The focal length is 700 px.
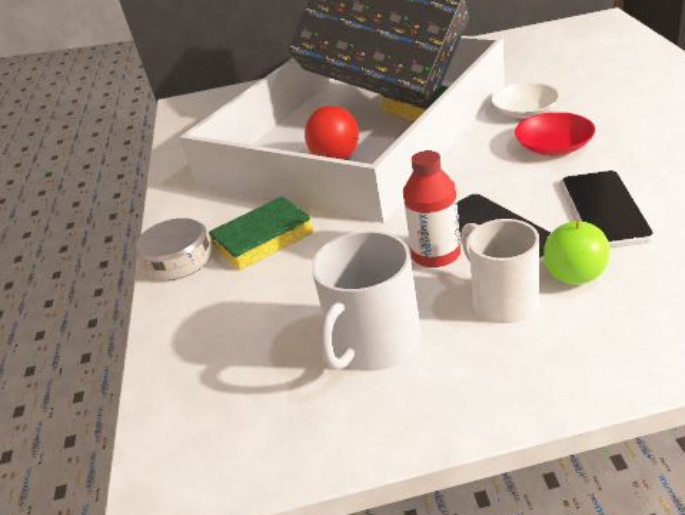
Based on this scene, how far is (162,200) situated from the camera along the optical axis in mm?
987

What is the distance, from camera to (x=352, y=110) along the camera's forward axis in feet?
3.654

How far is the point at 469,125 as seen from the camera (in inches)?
40.11

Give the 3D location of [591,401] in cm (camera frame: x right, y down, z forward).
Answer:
(21.4, 12.3, 57.7)

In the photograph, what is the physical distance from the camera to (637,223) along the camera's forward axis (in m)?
0.751

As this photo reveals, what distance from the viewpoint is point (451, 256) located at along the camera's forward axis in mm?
761

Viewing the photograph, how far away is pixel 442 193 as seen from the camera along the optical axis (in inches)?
28.20

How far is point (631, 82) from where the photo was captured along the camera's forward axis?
1.046 meters

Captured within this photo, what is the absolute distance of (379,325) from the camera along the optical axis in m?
0.622

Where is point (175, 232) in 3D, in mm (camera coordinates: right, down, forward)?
(-195, -28, 847)

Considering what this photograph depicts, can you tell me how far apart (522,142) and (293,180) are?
0.986 ft

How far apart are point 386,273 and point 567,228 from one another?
185mm

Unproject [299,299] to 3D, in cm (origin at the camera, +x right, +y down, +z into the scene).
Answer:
(-4.6, 4.6, 76.1)

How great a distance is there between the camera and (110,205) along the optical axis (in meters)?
2.711
